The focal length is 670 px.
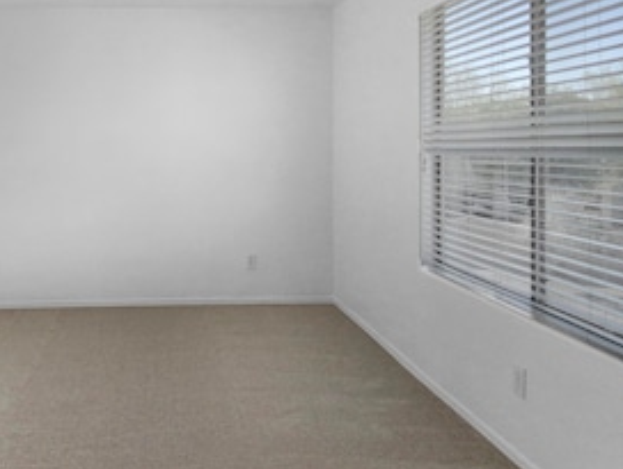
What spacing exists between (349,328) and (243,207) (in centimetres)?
132

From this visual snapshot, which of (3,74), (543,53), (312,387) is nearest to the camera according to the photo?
(543,53)

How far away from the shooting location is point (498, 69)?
3.22 m

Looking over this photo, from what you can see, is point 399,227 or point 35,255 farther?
point 35,255

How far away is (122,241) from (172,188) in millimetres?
612

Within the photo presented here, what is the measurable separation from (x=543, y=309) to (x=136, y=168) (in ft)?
11.4

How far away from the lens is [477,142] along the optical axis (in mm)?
3444

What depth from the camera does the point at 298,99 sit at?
5.65 meters

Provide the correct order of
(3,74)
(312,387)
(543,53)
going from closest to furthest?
(543,53)
(312,387)
(3,74)

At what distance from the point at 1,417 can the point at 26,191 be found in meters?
2.49

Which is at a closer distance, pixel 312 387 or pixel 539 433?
pixel 539 433

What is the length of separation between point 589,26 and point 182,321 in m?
3.55

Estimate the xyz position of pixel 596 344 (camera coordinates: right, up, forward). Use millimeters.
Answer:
(962, -361, 2688)

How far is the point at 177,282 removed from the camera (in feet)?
18.5

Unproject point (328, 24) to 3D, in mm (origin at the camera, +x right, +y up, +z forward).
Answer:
(123, 1780, 5605)

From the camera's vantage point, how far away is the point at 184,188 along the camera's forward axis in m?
5.55

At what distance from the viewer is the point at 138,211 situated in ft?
18.0

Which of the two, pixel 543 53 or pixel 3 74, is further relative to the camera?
pixel 3 74

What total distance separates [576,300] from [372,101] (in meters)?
2.35

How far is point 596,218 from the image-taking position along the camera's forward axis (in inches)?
104

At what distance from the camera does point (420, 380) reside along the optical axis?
163 inches

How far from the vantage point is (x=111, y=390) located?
372 cm

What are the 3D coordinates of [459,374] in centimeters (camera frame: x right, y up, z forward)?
(69, -67, 370)
